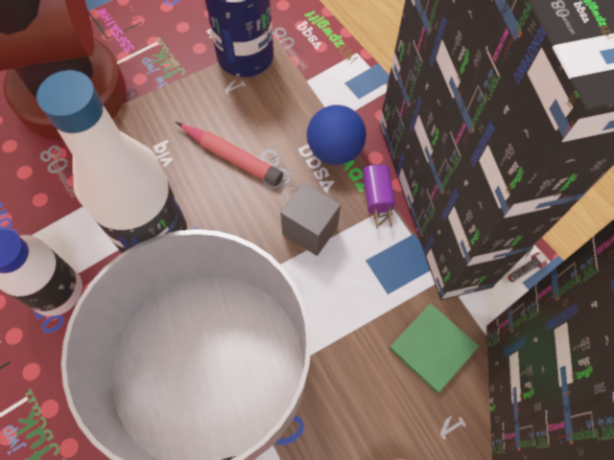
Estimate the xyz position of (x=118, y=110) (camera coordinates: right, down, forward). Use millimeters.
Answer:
(-192, -121, 573)

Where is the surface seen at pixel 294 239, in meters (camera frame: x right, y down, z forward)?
(-0.012, 0.008, 0.513)

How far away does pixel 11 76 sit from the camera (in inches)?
21.75

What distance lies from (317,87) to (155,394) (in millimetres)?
341

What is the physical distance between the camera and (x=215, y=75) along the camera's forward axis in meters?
0.597

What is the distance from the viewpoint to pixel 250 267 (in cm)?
45.8

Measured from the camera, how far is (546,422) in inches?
13.76

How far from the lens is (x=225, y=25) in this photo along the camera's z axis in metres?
0.524

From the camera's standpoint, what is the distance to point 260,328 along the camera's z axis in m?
0.484

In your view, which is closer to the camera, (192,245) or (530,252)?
(192,245)

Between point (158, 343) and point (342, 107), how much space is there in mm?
265

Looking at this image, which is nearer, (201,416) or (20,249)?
(20,249)

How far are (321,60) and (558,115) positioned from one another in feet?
1.257

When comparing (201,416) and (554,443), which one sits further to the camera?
(201,416)

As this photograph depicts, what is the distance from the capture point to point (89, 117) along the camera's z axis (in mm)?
310

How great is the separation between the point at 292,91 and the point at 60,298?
30.2 centimetres

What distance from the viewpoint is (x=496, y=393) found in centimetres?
44.8
